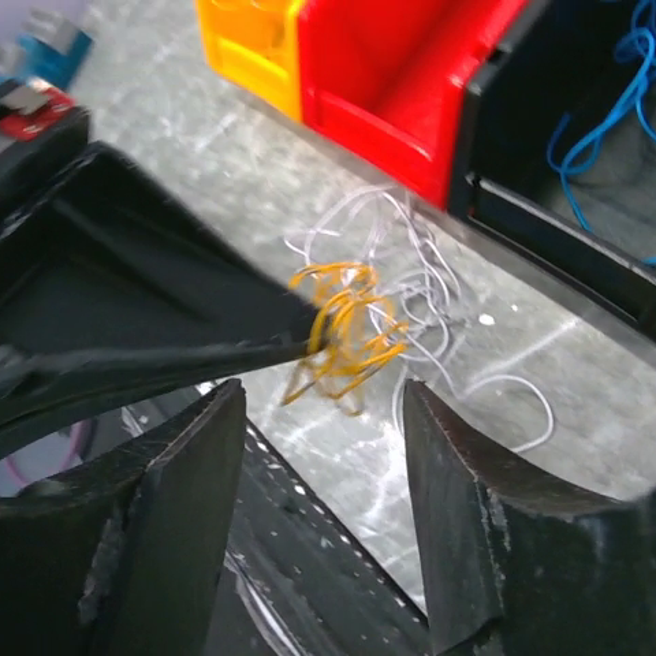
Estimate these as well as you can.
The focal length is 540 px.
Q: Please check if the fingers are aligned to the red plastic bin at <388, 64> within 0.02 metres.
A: nope
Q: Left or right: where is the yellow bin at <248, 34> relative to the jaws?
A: Confirmed: left.
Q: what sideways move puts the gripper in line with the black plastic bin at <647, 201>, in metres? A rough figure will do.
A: Looks like 0.15 metres right.
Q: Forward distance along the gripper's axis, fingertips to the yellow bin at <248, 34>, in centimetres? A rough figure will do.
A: The yellow bin at <248, 34> is 32 centimetres ahead.
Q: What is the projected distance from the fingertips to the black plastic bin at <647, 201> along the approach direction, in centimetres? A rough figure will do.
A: 13 centimetres.
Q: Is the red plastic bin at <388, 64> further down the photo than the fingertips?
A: Nope.
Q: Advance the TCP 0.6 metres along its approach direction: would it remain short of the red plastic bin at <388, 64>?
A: nope
